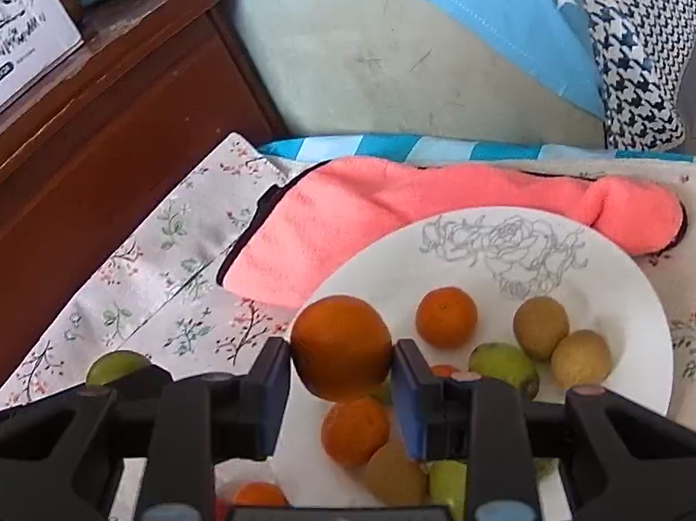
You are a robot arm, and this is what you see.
Prompt: The orange at (444, 312) — how wide is it in reality? (Unit: centimetres) Use a full sentence.
Response: The physical width of the orange at (444, 312) comes out to 3 cm.

Prompt: What's the straight distance from the orange at (444, 312) over to the pink towel at (330, 213)? (Unit: centimetres) Reply in plain English.
Response: Straight-line distance, the orange at (444, 312) to the pink towel at (330, 213): 13 cm.

